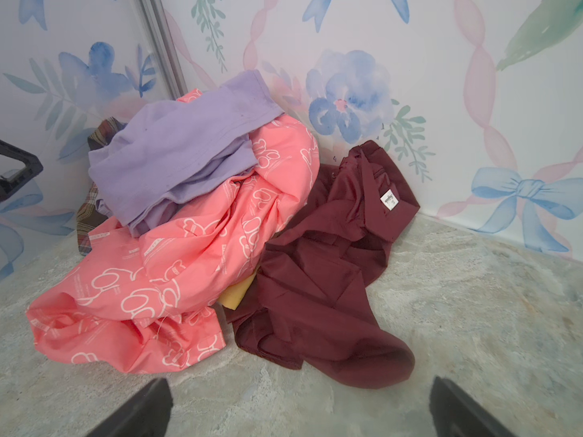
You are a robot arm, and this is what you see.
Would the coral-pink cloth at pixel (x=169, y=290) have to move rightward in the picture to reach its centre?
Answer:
yes
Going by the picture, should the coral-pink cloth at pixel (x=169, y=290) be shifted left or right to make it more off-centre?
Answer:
left
